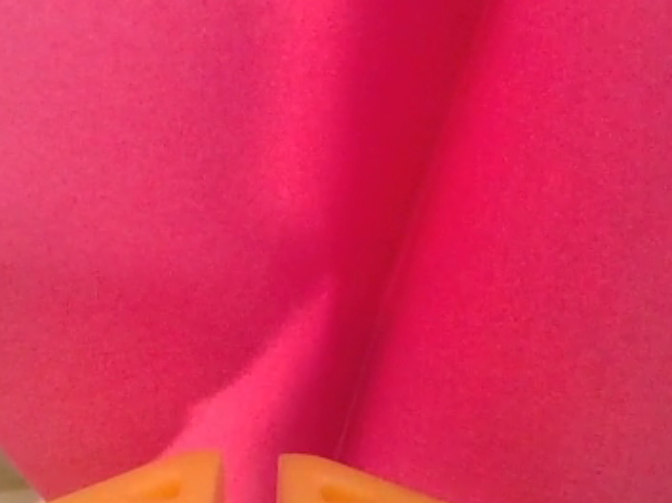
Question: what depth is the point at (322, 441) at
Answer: It's roughly 10.7 centimetres from the lens.

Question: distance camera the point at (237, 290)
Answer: Somewhere near 8.8 centimetres.

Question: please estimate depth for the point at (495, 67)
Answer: 9.0 centimetres from the camera.

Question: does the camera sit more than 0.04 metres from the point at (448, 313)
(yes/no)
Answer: Yes

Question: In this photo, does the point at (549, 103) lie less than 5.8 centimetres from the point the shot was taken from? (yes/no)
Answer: No

